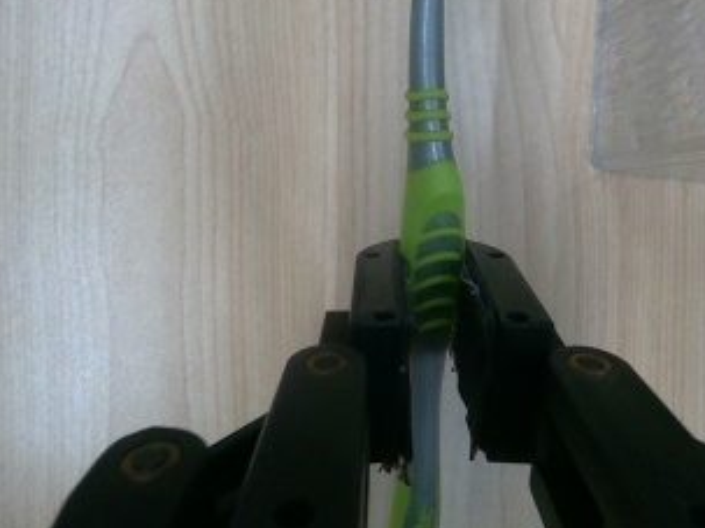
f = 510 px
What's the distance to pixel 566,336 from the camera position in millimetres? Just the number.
173
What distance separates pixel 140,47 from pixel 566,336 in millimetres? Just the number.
162
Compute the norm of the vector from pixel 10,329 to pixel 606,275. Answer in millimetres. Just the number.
187
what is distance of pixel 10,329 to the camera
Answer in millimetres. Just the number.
143
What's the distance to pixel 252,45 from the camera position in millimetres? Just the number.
150
